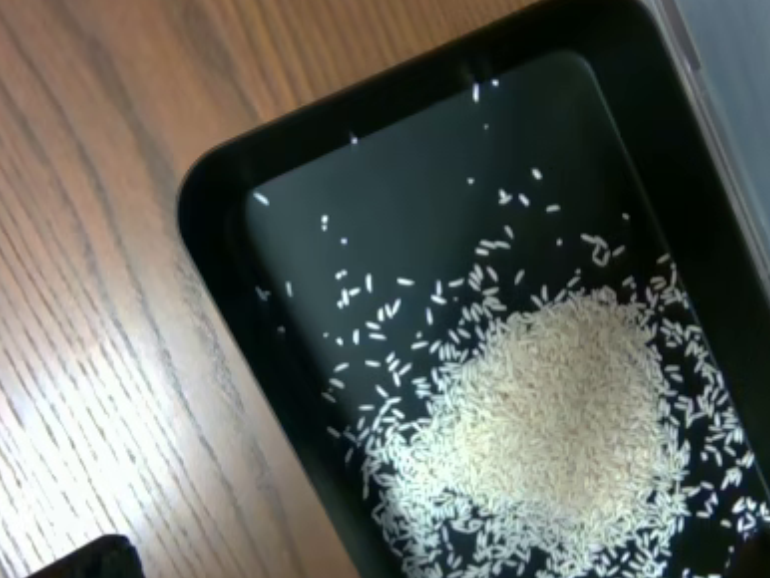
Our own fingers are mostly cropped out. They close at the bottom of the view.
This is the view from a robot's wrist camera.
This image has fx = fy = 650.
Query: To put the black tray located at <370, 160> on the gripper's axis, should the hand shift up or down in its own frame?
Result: up
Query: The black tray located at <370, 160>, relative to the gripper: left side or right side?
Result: left
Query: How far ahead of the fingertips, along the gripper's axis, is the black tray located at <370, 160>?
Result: 19.1 centimeters
